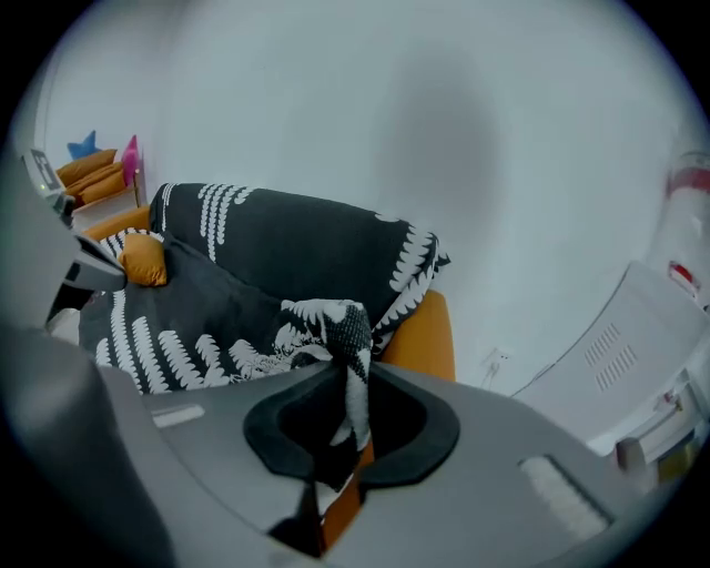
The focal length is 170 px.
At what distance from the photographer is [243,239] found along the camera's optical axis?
379 millimetres

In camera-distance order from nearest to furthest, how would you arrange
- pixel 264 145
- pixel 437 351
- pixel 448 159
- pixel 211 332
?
pixel 437 351, pixel 448 159, pixel 211 332, pixel 264 145

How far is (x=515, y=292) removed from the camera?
0.957 feet

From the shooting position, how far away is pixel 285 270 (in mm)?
356

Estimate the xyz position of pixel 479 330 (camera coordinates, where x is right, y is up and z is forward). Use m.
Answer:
(0.304, -0.126, 0.362)

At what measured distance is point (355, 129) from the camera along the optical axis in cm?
26.5

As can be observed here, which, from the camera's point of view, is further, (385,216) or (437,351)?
(385,216)

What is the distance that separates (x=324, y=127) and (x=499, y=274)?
48.0 cm

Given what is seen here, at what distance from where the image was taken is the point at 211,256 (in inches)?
17.88

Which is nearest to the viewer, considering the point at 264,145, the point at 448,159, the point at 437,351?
the point at 437,351

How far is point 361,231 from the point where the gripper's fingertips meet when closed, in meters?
0.24

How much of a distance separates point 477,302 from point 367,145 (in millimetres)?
404

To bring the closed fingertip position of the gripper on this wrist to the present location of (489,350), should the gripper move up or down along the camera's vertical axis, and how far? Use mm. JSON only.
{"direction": "down", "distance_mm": 140}

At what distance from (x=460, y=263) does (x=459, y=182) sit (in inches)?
6.19

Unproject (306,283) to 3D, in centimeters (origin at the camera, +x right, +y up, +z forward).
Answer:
(-11.0, -0.7, 34.6)

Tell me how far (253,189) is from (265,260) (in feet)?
0.71

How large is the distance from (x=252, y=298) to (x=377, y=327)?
12.95 inches

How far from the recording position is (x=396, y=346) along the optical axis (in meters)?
0.24

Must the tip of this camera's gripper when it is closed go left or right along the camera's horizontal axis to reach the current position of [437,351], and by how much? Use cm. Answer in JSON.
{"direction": "right", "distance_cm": 11.6}

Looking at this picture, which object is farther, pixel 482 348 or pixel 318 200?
pixel 482 348

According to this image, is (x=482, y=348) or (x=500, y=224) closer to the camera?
(x=500, y=224)

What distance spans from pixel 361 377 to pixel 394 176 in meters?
0.33

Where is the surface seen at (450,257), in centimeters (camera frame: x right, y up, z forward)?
(18.8, 4.5, 31.8)

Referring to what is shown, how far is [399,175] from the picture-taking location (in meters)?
0.28

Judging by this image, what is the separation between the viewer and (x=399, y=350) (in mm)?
232

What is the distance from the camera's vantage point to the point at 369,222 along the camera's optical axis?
0.30 meters

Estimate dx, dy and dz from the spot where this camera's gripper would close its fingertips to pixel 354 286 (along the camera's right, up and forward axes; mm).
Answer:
(-1, 40, 209)
